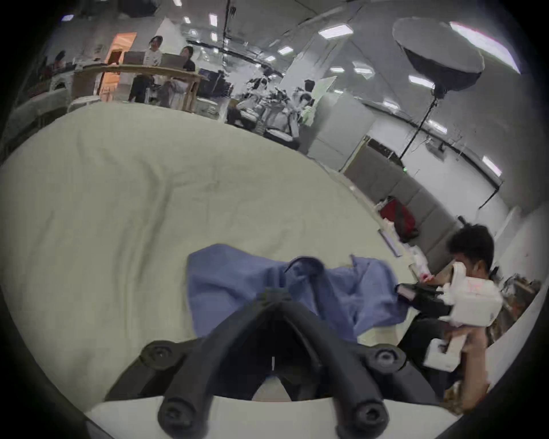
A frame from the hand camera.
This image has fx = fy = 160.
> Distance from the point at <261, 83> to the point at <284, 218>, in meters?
approx 3.554 meters
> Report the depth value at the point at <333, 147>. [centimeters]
Around 309.0 centimeters.
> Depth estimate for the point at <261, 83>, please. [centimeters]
I'd say 254.6 centimeters.
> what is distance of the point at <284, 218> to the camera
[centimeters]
The depth is 34.5 centimeters.
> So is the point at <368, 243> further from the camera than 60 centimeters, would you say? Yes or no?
no
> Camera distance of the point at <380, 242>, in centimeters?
It's 56.0 centimeters away.
